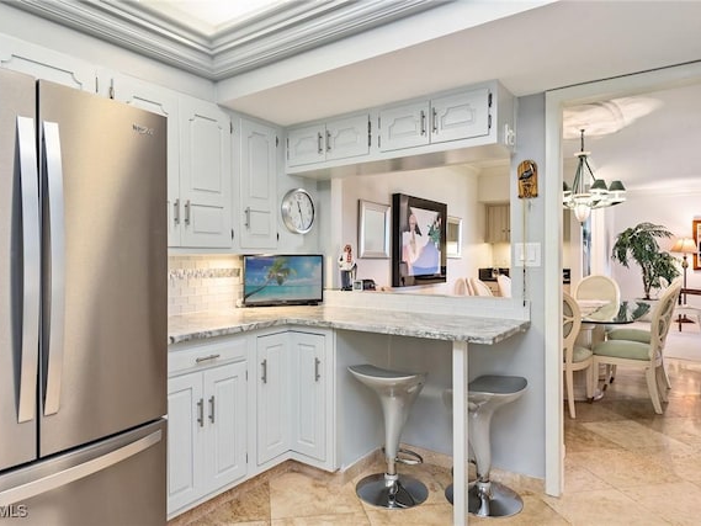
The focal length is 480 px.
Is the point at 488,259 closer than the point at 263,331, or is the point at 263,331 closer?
the point at 263,331

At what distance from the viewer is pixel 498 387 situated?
2.43 metres

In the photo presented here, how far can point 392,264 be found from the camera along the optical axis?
426 centimetres

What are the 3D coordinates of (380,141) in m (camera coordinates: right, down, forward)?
(0.17, -0.71, 2.77)

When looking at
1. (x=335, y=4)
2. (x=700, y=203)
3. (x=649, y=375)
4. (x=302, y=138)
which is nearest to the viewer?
(x=335, y=4)

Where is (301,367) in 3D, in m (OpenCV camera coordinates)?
(-0.28, 0.60, 2.71)

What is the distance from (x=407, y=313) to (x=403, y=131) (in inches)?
42.4

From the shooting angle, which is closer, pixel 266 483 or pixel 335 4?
pixel 335 4

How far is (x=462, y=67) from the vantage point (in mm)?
2224

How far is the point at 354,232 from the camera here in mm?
3708

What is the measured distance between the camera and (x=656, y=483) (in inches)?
106

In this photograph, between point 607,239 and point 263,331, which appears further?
point 607,239

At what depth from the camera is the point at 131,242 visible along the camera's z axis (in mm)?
1492

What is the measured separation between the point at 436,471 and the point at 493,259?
4.25m

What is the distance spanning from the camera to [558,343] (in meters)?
2.53

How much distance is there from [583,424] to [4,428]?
3677 millimetres

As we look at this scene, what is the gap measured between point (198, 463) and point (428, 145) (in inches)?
77.5

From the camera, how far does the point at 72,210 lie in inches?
51.5

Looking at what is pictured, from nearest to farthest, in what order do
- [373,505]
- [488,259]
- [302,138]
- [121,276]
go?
[121,276], [373,505], [302,138], [488,259]

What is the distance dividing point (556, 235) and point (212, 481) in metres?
2.12

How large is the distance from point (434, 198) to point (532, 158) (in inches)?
102

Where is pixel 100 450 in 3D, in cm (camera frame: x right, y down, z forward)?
(-75, 56, 140)

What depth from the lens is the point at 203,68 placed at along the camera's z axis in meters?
2.53
